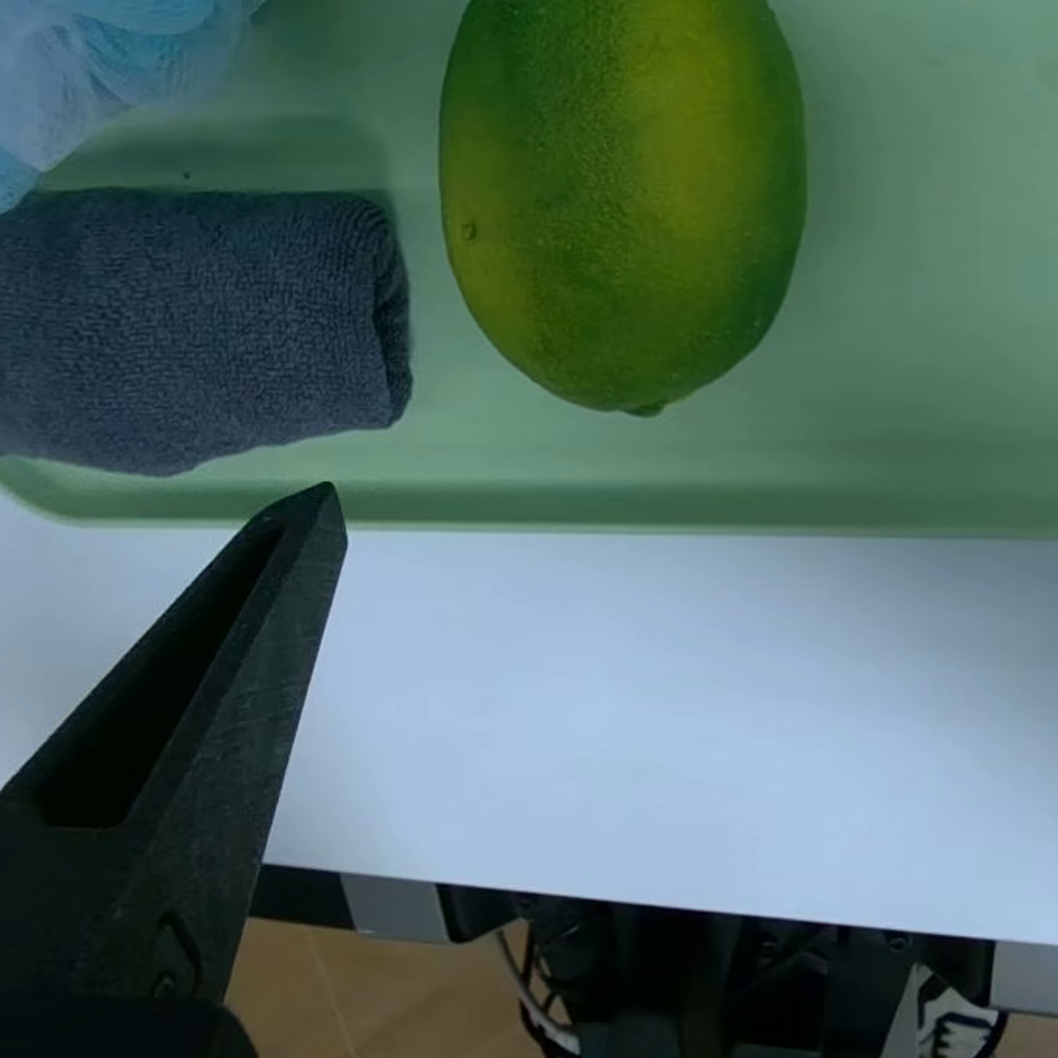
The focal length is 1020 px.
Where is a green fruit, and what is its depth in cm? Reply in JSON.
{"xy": [624, 193], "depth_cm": 15.8}
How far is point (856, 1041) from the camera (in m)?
0.482
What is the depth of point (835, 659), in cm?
26.2
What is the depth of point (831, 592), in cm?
25.3
